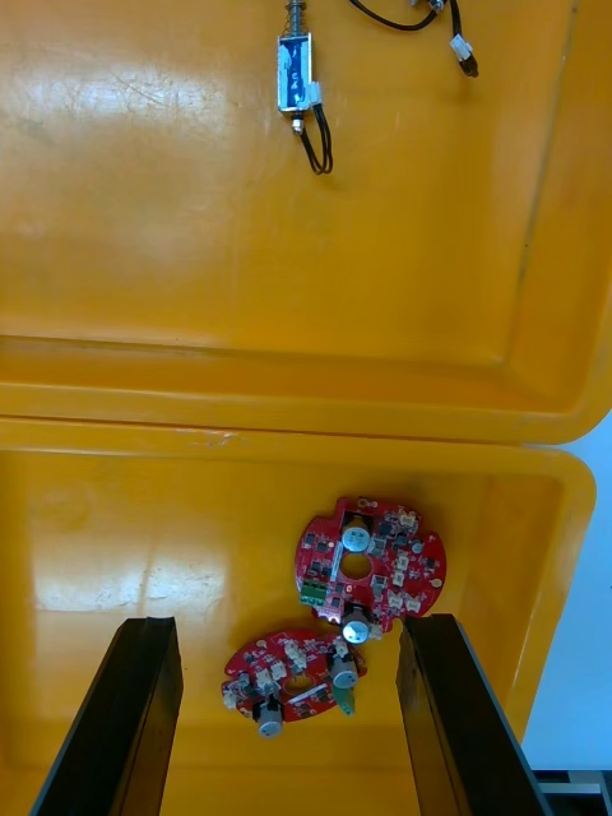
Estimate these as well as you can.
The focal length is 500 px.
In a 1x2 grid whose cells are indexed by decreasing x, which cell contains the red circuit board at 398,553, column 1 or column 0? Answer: column 0
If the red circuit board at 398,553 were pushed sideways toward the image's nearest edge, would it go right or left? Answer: right
